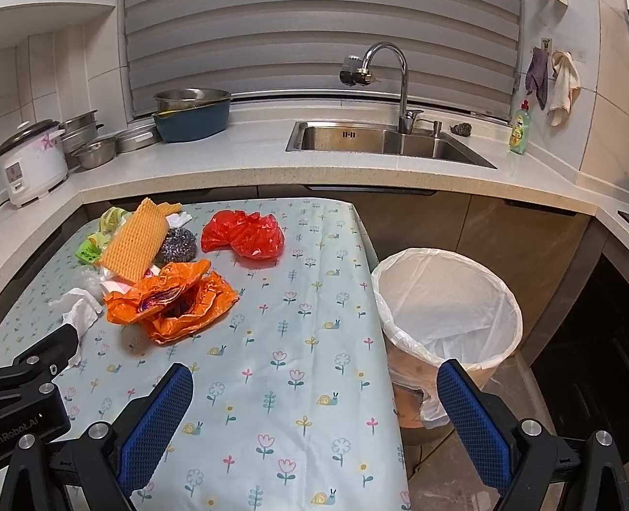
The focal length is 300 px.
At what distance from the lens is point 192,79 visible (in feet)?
3.322

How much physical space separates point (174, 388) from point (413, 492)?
1000mm

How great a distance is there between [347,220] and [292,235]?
0.113m

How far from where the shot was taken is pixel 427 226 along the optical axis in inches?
28.17

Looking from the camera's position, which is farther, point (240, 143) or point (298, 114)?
point (298, 114)

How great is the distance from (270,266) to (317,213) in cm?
18.3

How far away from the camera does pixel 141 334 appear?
0.333 meters

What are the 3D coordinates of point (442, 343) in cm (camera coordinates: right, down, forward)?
(27.2, 18.1, 57.9)

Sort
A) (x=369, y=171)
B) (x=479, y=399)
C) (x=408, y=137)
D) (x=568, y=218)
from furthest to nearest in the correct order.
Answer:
(x=408, y=137) → (x=568, y=218) → (x=369, y=171) → (x=479, y=399)

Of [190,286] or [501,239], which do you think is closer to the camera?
[190,286]

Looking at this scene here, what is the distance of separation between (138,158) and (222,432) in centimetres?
86.2

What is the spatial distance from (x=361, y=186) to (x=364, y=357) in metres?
0.434

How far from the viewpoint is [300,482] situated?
199 millimetres

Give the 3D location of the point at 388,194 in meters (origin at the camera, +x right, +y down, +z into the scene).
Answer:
(0.167, -0.142, 0.668)

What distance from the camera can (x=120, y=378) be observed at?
27.7 cm

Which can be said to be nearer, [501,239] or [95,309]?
[95,309]

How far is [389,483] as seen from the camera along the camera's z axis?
0.195 meters

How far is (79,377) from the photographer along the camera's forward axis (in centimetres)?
27.0

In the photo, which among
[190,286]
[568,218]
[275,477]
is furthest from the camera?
[568,218]

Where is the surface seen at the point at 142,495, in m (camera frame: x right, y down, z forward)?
(-0.157, 0.210, 0.172)

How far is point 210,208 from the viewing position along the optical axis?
2.028 ft

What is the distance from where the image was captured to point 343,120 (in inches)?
42.52

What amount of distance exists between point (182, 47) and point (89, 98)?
1.645 feet
